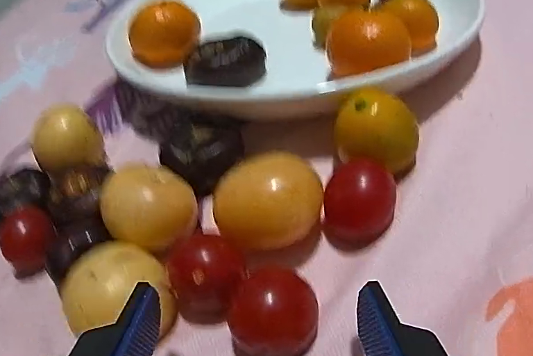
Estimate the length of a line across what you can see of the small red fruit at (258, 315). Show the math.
True size ≈ 2.9 cm
Edges: (226, 315), (318, 315)
Apparent size = 318 − 226 = 92 px
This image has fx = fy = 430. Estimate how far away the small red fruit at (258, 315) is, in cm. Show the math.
Distance from the camera = focal length × true size / apparent size = 430 × 2.9 / 92 = 13.6 cm
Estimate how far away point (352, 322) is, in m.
0.142
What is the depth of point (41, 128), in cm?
21.0
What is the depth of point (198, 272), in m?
0.140
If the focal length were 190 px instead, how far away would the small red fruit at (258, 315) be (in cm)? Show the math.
Distance from the camera = focal length × true size / apparent size = 190 × 2.9 / 92 = 6.0 cm
